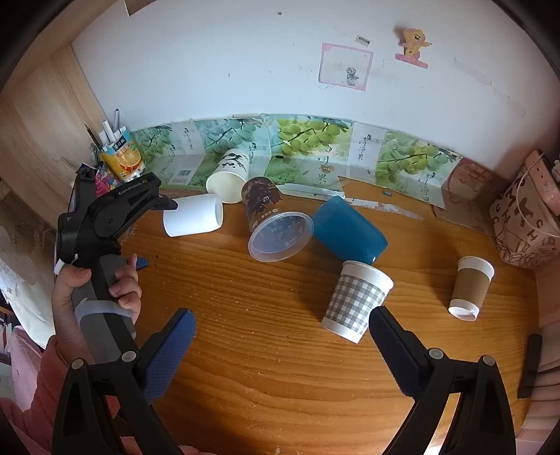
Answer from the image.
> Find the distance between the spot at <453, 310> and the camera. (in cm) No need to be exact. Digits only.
24
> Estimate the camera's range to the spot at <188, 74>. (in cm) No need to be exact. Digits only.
26
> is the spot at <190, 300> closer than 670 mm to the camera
yes
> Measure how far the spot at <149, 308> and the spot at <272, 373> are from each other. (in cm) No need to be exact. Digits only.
22
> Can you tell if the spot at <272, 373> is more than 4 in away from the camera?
yes
